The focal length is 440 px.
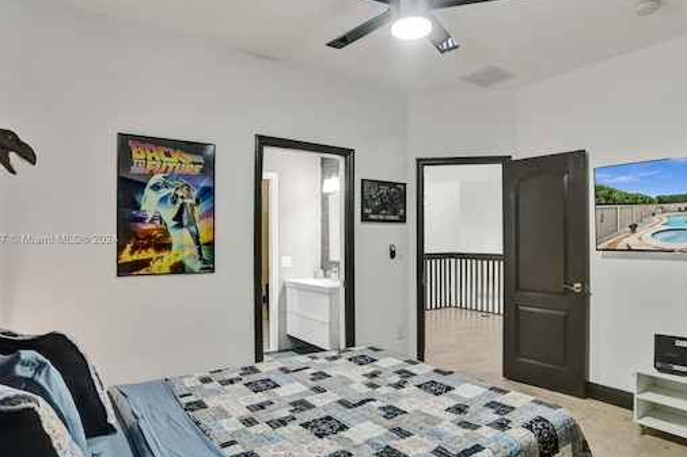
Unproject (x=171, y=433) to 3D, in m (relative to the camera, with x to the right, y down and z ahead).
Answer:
(-0.65, 0.78, 1.70)

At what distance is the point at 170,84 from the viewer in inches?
132

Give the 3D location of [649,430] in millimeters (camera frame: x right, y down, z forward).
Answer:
(2181, 1441, 2917)

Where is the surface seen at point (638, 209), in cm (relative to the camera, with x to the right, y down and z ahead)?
(231, -15, 325)

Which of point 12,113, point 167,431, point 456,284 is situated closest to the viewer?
point 167,431

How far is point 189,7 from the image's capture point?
117 inches

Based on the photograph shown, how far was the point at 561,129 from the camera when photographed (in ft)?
12.7

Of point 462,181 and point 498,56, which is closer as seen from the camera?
point 498,56

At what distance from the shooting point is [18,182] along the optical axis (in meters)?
2.83

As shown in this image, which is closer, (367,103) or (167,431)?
(167,431)

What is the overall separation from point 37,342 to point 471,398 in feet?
5.96

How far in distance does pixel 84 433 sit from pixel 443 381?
1532mm

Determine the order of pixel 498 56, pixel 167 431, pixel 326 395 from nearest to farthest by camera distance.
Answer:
pixel 167 431 → pixel 326 395 → pixel 498 56

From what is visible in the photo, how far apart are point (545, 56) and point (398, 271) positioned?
2.36 meters

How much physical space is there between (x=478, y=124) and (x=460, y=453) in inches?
141

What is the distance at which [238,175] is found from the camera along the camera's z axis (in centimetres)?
361

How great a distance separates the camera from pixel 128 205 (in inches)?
124

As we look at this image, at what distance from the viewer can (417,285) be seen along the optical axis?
4519mm

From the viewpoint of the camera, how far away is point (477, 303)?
794 cm

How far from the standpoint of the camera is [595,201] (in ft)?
11.7

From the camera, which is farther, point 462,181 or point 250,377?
point 462,181

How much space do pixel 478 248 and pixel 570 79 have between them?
4891 millimetres

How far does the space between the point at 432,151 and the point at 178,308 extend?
2.82m
